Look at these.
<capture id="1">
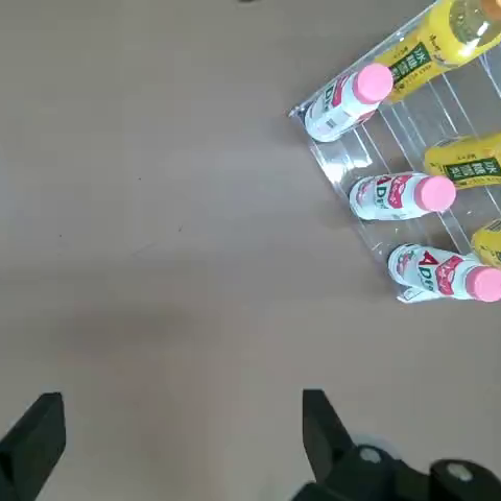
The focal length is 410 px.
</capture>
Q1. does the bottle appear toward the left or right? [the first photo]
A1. Right

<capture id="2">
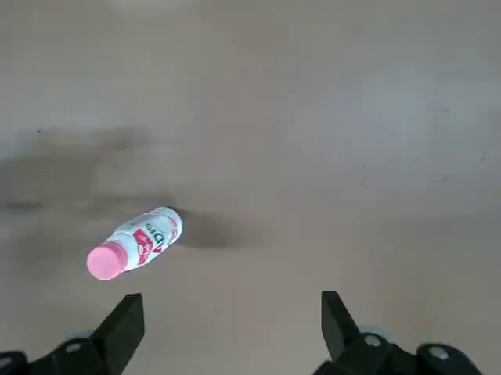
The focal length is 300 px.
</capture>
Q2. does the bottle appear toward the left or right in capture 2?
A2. Left

